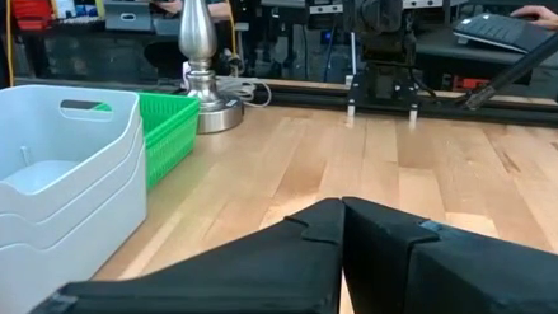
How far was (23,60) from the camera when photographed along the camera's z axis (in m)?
2.29

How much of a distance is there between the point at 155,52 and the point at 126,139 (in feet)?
5.97

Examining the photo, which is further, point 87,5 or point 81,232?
point 87,5

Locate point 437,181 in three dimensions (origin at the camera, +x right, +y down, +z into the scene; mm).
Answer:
(207, 31, 523)

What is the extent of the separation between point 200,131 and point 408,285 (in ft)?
2.06

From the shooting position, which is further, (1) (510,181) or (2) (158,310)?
(1) (510,181)

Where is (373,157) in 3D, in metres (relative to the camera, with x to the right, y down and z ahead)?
(0.136, 0.000, 0.585)

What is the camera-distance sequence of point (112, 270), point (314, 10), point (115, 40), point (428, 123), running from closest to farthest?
1. point (112, 270)
2. point (314, 10)
3. point (428, 123)
4. point (115, 40)

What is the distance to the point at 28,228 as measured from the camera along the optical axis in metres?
0.27

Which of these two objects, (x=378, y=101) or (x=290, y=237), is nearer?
(x=290, y=237)

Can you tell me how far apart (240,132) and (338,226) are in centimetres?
60.6

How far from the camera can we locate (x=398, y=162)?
57.2 centimetres

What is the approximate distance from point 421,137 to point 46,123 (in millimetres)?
517

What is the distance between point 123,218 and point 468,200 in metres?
0.38

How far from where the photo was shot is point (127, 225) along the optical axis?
1.302ft

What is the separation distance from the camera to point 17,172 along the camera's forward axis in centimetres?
44.7

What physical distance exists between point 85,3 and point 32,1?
25.3 centimetres

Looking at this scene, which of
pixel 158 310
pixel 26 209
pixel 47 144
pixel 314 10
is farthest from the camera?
pixel 314 10

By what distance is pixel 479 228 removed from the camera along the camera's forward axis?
0.43 metres

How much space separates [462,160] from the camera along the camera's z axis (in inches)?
22.62

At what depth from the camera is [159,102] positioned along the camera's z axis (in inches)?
21.48

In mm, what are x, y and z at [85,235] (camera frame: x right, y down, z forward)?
(-146, 60, 321)

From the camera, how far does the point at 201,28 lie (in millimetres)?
656
